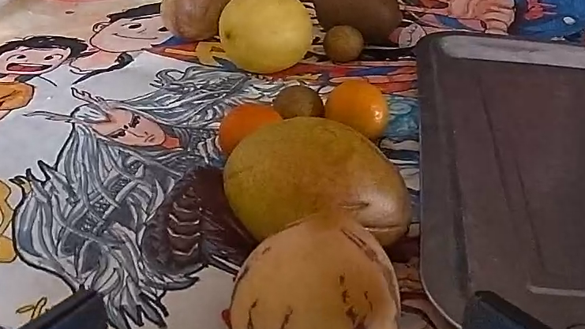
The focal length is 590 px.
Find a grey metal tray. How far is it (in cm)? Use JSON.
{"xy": [584, 189], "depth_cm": 26.5}
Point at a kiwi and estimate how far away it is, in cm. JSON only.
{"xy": [360, 4], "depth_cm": 40.6}
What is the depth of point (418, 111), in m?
0.310
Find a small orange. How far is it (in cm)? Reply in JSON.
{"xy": [356, 103], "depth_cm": 29.1}
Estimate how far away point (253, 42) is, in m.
0.351
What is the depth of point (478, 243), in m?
0.232
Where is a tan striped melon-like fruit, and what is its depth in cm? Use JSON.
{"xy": [316, 303], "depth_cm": 15.2}
